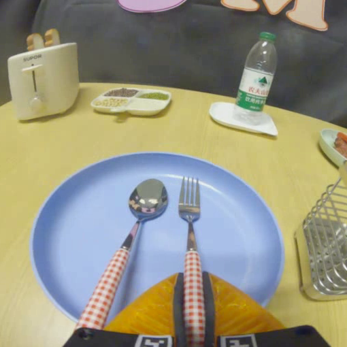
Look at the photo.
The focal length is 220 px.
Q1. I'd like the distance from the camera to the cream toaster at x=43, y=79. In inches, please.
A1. about 13.0 inches

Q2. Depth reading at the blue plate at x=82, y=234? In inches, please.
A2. about 7.4 inches

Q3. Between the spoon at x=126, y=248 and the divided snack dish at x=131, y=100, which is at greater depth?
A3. the divided snack dish

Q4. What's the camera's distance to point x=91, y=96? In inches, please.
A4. about 20.3 inches

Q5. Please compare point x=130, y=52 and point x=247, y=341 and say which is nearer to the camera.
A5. point x=247, y=341

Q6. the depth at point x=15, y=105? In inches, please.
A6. about 13.8 inches

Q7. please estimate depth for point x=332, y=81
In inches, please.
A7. about 20.3 inches

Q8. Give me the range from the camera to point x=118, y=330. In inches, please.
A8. about 2.8 inches

